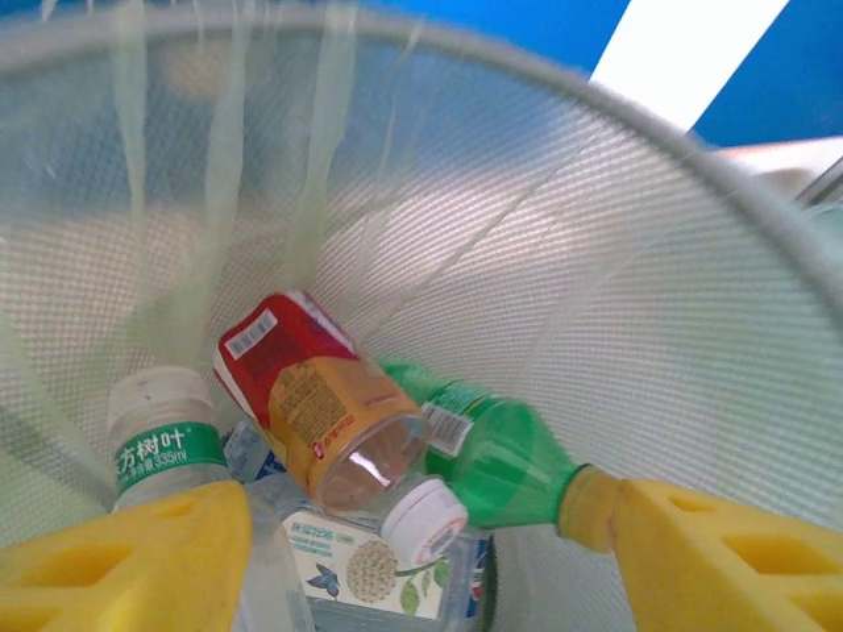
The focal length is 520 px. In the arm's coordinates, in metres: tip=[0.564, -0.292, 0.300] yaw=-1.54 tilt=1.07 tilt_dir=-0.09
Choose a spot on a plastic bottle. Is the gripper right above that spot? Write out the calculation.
Plastic bottle: pixel (347, 433)
Going straight down, the gripper lands at: (353, 601)
Gap right in the picture ≈ -0.012 m
Gap up in the picture ≈ 0.048 m
Picture right, in the arm's axes = (cos(yaw), sin(yaw)) = (cos(-1.54), sin(-1.54)) = (0.031, -1.000)
Picture up, in the arm's axes = (-sin(yaw), cos(yaw)) = (1.000, 0.031)
Move = gap right × picture right + gap up × picture up = -0.012 × (0.031, -1.000) + 0.048 × (1.000, 0.031) = (0.048, 0.013) m
Target = tip + move = (0.564, -0.292) + (0.048, 0.013) = (0.612, -0.279) m
Length of the move = √(0.048² + 0.013²) = 0.050 m
Lined up (within 0.02 m)? 0.050 ≥ 0.02, so no
